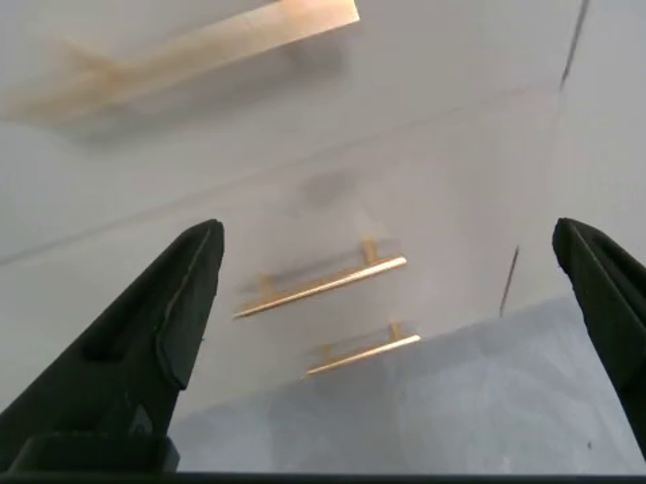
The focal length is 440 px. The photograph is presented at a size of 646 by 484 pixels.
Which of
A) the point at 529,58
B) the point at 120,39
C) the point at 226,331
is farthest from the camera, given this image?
the point at 226,331

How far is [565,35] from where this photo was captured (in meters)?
0.304

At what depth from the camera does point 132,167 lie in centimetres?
29.9

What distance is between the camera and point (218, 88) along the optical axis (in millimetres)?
269

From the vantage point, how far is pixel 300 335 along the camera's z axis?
0.598 metres

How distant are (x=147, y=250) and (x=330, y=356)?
39.6 cm

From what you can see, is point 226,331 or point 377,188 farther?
point 226,331

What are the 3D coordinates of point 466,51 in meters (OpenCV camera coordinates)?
(0.098, -0.131, 0.297)

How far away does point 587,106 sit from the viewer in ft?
1.191

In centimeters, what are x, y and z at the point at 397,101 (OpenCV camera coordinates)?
(5.4, -10.2, 31.6)

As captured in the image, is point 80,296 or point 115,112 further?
point 80,296

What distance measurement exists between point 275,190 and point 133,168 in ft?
0.336

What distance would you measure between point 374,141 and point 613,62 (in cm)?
19.8

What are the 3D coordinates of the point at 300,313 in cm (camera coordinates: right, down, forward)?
(-2.7, 8.7, 54.1)

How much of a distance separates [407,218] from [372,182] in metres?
0.074

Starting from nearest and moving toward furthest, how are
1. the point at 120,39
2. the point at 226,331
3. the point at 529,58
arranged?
the point at 120,39 < the point at 529,58 < the point at 226,331

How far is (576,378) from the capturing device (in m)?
0.700

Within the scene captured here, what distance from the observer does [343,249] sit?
449 millimetres

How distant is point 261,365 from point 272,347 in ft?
0.187

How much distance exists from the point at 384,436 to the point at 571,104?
59.3cm

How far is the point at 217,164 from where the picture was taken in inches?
12.52

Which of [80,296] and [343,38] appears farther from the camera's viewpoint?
[80,296]

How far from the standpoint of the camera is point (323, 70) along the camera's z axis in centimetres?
27.9
